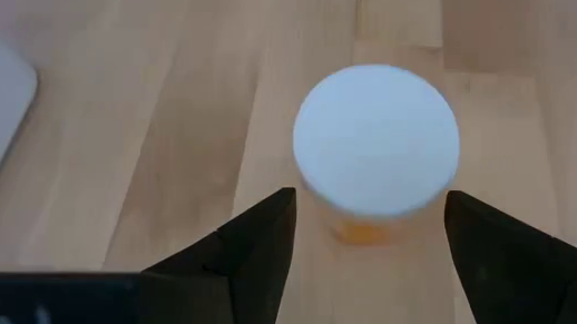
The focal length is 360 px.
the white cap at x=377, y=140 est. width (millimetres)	42
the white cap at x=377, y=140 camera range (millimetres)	93
